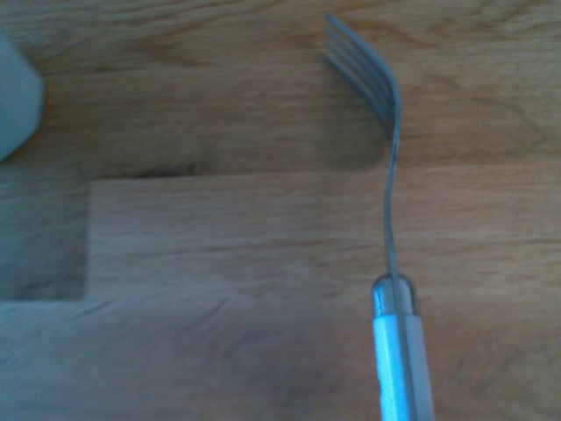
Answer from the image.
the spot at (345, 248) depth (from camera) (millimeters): 210
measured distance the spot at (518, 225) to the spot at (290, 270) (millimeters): 90
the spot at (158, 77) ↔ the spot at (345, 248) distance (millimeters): 114
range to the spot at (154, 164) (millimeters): 227
